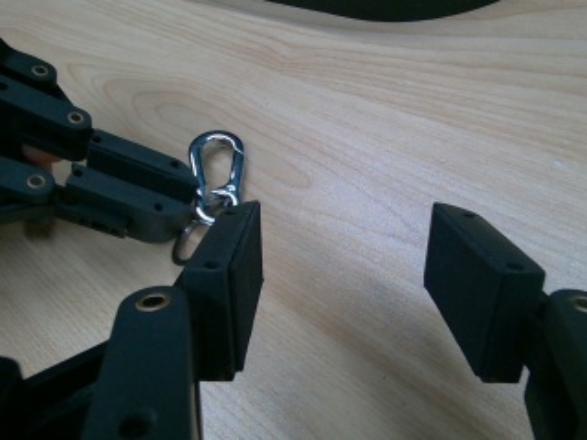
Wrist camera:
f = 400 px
Query: Find the real distance, not the image one, between pixel [19, 127] and pixel [349, 143]. [cm] No need to be exact. Format: JSON
Result: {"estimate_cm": 12}
Query: depth from camera for pixel [378, 76]
[cm] No need to be exact. Format: JSON
Result: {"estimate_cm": 17}
Query: Depth-wise, pixel [70, 285] or pixel [492, 235]: which comes first? Format: JSON
Result: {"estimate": "pixel [492, 235]"}
Query: What depth would a depth sensor at the camera report for pixel [19, 127]? [cm] No need to be exact. Format: JSON
Result: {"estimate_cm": 14}
